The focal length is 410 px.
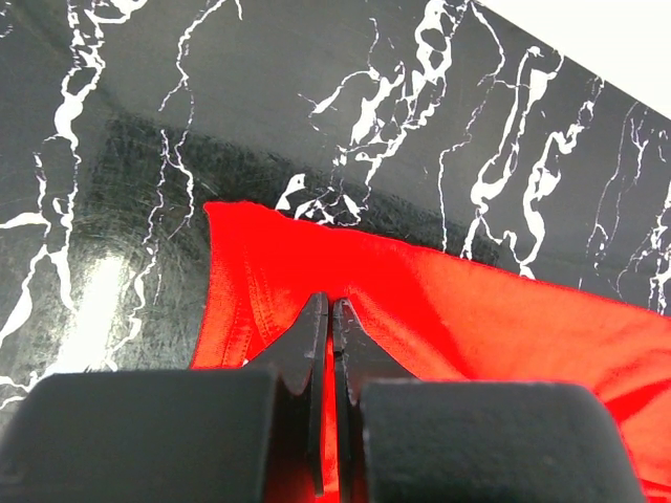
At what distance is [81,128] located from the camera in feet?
0.587

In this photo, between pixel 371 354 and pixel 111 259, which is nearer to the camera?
pixel 371 354

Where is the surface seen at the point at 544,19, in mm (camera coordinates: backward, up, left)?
(-245, 143, -126)

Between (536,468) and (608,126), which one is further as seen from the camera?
(608,126)

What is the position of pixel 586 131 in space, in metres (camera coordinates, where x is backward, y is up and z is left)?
(-0.269, 0.082, -0.166)

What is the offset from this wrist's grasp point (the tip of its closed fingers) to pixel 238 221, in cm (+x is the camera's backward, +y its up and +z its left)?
(-5.4, 3.6, 4.7)

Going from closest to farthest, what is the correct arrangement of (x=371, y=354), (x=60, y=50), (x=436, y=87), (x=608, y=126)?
(x=371, y=354) < (x=60, y=50) < (x=436, y=87) < (x=608, y=126)

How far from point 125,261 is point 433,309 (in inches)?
6.65

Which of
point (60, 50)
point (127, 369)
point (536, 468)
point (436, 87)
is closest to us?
point (536, 468)

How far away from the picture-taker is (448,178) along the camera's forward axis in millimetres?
241

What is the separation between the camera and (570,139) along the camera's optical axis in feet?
0.873

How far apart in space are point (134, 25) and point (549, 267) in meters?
0.276

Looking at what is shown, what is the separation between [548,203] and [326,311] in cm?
20.3

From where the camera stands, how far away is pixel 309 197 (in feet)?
0.708

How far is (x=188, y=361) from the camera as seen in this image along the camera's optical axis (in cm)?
20.7

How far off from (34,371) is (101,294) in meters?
0.045

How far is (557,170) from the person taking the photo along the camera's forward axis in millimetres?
266

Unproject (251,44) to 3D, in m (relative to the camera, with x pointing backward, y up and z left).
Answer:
(-0.197, 0.102, 0.042)

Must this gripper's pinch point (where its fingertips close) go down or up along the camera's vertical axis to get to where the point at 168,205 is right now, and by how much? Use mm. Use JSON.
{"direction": "up", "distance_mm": 43}

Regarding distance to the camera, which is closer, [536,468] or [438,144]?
[536,468]

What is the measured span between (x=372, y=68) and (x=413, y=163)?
0.183 feet

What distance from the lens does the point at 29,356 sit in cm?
18.4

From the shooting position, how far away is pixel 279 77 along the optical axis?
203mm

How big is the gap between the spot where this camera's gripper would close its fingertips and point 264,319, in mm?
68

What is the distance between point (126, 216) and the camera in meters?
0.189

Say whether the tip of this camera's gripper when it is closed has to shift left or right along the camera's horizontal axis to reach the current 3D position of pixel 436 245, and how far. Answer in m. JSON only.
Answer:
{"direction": "right", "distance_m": 0.061}

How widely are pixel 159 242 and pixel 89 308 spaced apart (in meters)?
0.044
